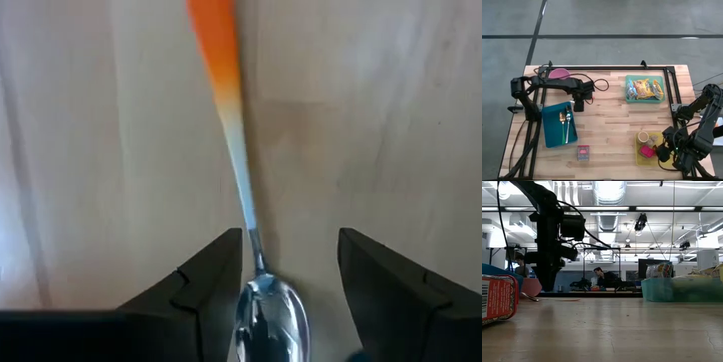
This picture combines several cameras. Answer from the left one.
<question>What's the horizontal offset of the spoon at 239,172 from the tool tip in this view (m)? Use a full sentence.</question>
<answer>Centering the tool tip on the spoon at 239,172 calls for a sideways translation of 0.020 m left.</answer>
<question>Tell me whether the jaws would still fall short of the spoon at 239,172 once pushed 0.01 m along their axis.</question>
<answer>yes</answer>
